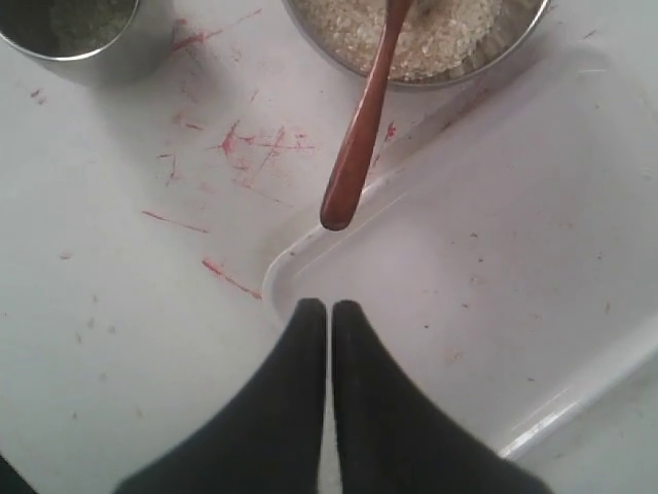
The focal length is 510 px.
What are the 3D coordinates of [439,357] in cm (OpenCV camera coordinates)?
(6.9, 8.3, 31.6)

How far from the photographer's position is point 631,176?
0.32m

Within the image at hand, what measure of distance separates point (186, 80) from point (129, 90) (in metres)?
0.03

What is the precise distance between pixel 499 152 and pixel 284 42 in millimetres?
147

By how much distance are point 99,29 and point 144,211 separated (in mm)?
102

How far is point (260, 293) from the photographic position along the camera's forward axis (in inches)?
12.07

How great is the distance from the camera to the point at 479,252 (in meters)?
0.32

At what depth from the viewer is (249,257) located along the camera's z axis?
12.02 inches

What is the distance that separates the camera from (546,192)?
318mm

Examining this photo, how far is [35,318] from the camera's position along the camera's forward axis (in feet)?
0.97

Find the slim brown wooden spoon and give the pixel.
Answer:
(362,134)

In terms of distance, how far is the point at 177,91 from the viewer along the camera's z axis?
298 millimetres

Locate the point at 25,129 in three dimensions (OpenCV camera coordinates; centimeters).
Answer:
(-17.2, -5.4, 29.1)

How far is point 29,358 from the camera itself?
11.70 inches

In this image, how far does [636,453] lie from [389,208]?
22.6cm
